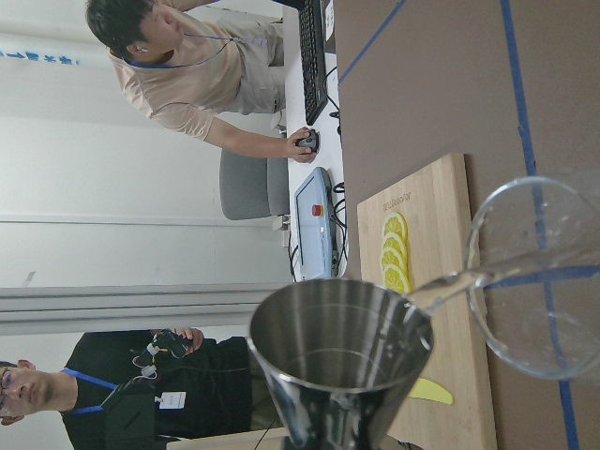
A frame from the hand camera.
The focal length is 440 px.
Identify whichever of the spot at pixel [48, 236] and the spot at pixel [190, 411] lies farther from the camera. The spot at pixel [48, 236] is the more distant one.
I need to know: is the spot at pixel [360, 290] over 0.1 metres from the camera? yes
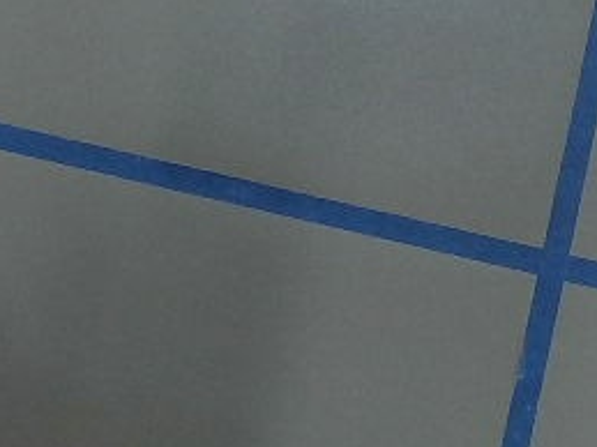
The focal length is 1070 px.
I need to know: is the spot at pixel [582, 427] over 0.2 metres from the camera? yes
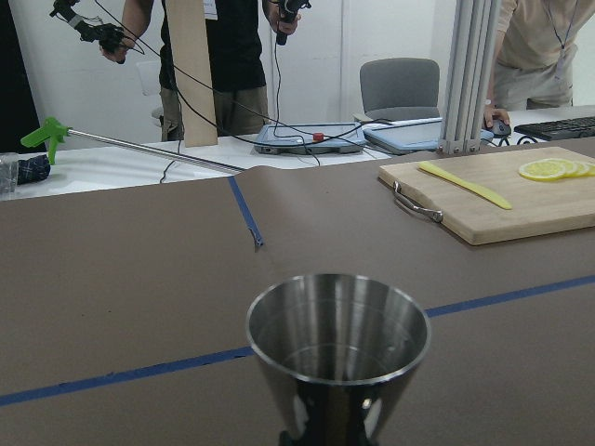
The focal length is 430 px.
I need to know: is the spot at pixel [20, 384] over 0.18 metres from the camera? yes
